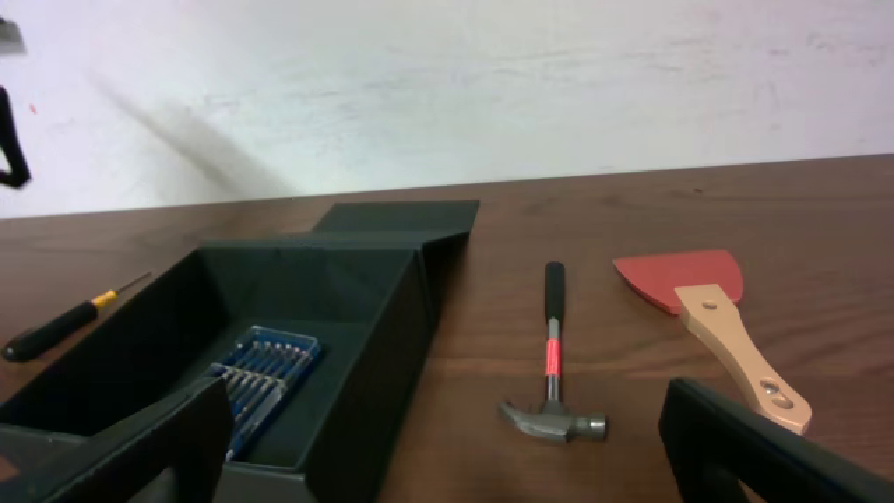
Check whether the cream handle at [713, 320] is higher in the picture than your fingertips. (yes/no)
yes
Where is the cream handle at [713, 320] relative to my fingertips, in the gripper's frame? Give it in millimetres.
188 millimetres right, then 105 millimetres down, then 196 millimetres forward
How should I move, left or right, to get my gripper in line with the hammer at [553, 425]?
right
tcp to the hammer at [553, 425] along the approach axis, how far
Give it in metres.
0.129 metres
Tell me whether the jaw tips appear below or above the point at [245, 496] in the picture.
above
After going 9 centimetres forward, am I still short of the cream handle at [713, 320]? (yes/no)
yes
